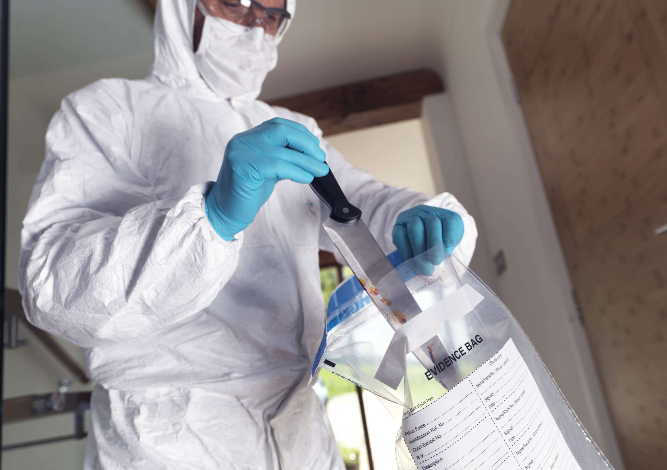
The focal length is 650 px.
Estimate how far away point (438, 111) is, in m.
2.768
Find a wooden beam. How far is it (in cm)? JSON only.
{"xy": [366, 102], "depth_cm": 280.2}
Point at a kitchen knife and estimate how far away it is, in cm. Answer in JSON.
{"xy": [368, 259], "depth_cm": 67.3}
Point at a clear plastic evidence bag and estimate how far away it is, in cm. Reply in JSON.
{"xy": [454, 374], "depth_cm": 62.2}
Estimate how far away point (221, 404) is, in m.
0.821
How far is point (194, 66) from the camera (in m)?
1.056
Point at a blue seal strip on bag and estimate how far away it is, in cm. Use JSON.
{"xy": [346, 305], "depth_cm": 69.0}
